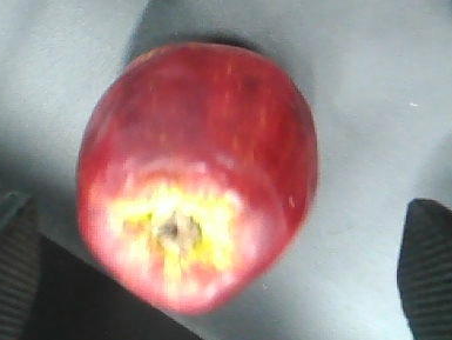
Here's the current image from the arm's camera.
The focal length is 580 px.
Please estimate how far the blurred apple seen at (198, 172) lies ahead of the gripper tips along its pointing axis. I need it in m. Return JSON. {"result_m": 0.035}
